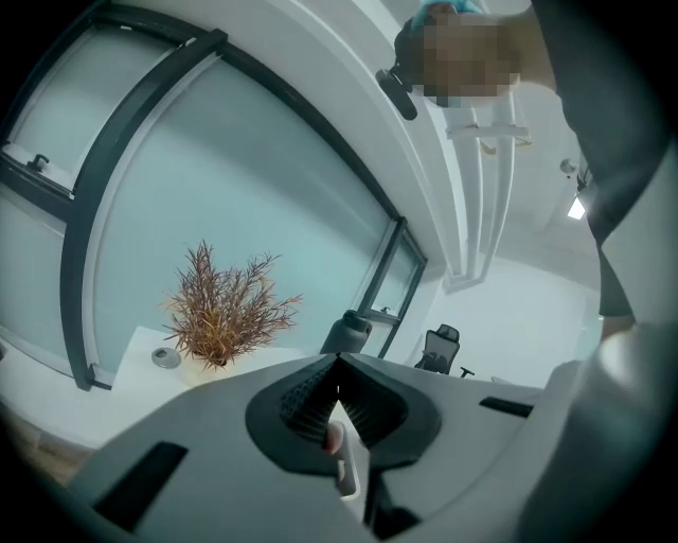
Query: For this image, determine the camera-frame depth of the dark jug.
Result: The dark jug sits about 1.7 feet away.
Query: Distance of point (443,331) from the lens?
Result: Roughly 6.0 feet from the viewpoint.
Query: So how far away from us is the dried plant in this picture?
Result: Roughly 0.7 feet.
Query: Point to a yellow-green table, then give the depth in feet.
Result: There isn't a yellow-green table in this view.
